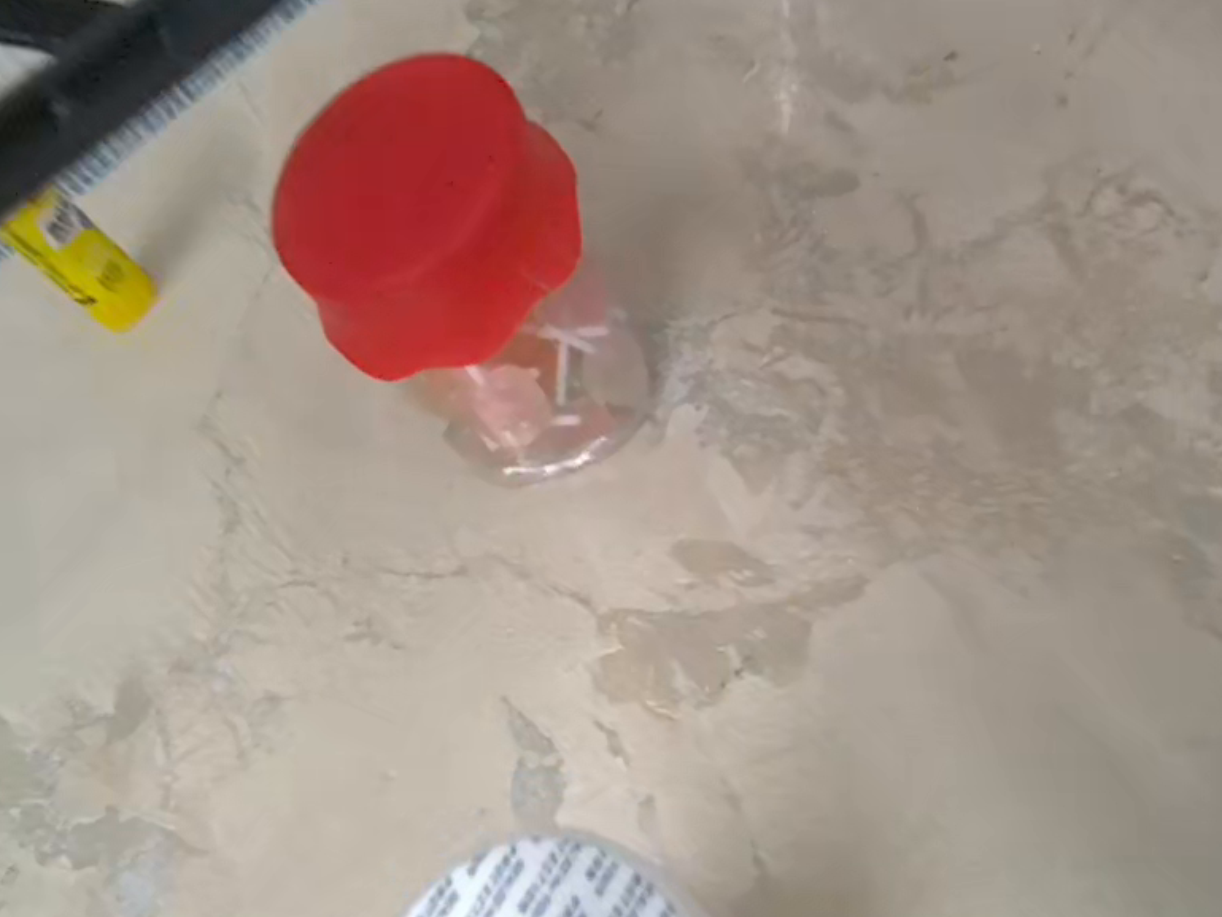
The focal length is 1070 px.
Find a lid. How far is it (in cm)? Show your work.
Pixel: (425, 205)
Endpoints: (329, 104), (515, 330)
Size in pixels = sqrt((515 - 329)^2 + (330 - 104)^2) = 293 px
Actual size: about 7.0 cm
Depth = focal length * actual size / size in pixels = 1070 * 7.0 / 293 = 25.6 cm
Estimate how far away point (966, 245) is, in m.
0.309
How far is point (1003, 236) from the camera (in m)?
0.306
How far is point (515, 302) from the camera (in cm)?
24.6
